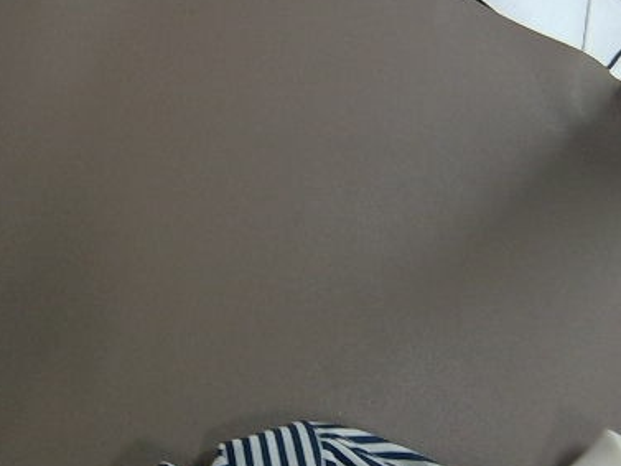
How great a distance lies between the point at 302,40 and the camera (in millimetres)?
387

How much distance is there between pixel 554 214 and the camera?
40.7 cm

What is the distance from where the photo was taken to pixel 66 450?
0.848 ft

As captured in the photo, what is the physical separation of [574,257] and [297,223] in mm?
151

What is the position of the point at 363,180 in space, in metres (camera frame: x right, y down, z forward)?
(0.024, -0.025, 0.365)

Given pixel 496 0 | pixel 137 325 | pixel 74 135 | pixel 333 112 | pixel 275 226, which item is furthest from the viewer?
pixel 496 0

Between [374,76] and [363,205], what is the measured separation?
7.8 cm

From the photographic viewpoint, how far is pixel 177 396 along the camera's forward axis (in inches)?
11.14

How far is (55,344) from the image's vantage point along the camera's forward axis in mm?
271

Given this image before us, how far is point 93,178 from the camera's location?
0.305 m

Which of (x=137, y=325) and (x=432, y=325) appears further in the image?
(x=432, y=325)

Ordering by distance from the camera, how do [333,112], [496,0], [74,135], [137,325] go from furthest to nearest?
1. [496,0]
2. [333,112]
3. [74,135]
4. [137,325]

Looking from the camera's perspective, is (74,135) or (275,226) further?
(275,226)

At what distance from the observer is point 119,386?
275 millimetres

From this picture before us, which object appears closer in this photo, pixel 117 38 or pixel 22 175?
pixel 22 175

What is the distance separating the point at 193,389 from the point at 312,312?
6.2cm

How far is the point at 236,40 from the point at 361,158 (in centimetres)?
8.4

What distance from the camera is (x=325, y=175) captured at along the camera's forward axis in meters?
0.356

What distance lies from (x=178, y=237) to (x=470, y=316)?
0.452 feet

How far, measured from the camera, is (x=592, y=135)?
44.6 cm

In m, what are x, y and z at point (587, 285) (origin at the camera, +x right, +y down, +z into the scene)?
(0.135, 0.026, 0.395)

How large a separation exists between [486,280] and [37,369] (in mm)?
209

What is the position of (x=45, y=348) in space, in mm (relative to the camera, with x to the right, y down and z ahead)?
(-95, 42, 269)
